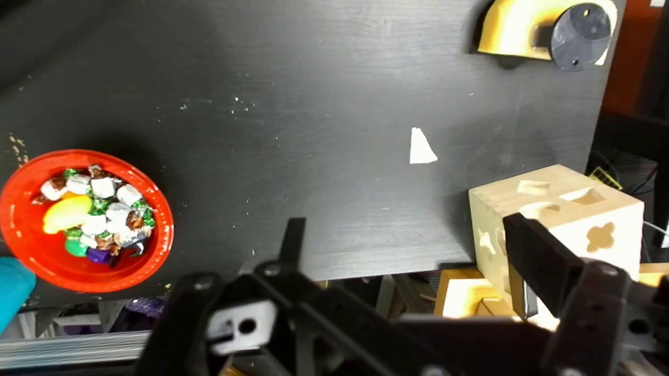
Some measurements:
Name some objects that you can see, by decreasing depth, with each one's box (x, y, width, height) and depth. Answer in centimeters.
- white paper scrap: [410, 127, 28, 37], 52.2 cm
- teal plastic object: [0, 257, 36, 76], 45.7 cm
- wrapped candy: [86, 248, 26, 16], 45.7 cm
- wrapped candy: [95, 231, 19, 19], 44.6 cm
- wooden shape sorter cube: [469, 165, 175, 142], 44.5 cm
- wrapped candy: [106, 220, 24, 13], 43.4 cm
- wrapped candy: [125, 210, 19, 20], 43.0 cm
- wrapped candy: [81, 214, 26, 21], 42.7 cm
- red bowl: [0, 149, 174, 144], 42.4 cm
- yellow and black object: [478, 0, 140, 71], 42.1 cm
- wrapped candy: [40, 177, 28, 24], 42.1 cm
- wrapped candy: [116, 184, 27, 22], 41.9 cm
- wrapped candy: [106, 203, 26, 20], 41.8 cm
- wrapped candy: [66, 174, 25, 21], 41.6 cm
- wrapped candy: [90, 177, 26, 21], 41.1 cm

